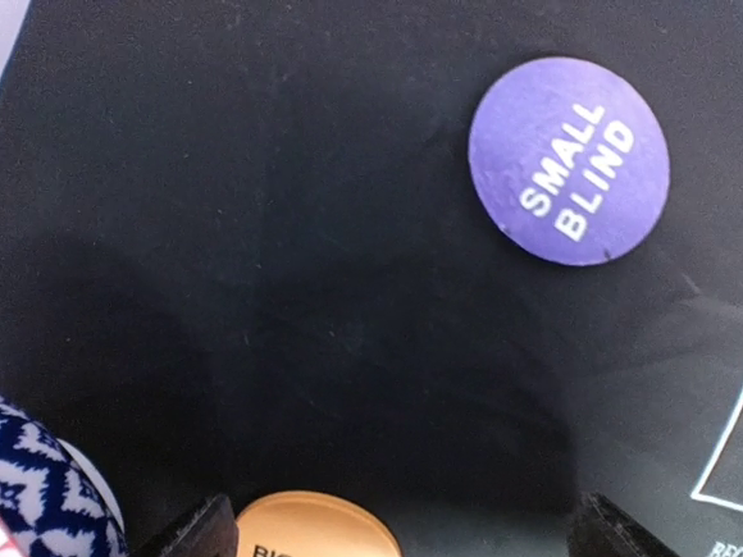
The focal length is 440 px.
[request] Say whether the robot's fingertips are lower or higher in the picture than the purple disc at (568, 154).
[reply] Lower.
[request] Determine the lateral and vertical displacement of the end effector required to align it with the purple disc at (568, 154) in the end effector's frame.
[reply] 3.6 centimetres to the right, then 7.9 centimetres up.
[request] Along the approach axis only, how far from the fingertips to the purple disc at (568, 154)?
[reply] Around 3.0 centimetres.
